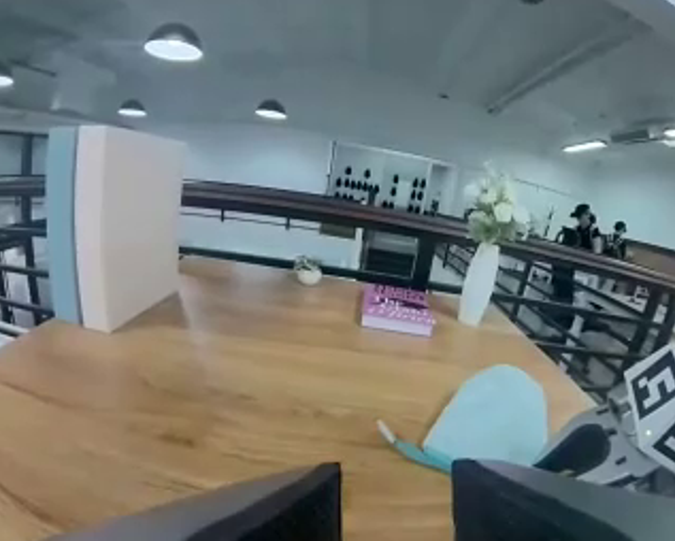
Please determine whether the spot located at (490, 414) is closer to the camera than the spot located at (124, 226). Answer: yes
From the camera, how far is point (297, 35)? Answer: 4232 mm
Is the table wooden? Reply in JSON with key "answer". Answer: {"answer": "yes"}
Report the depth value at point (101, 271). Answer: 472 mm
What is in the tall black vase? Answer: The tall vase is white, not black, and it holds pale flowers with greenery.
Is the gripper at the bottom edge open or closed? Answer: It's open.
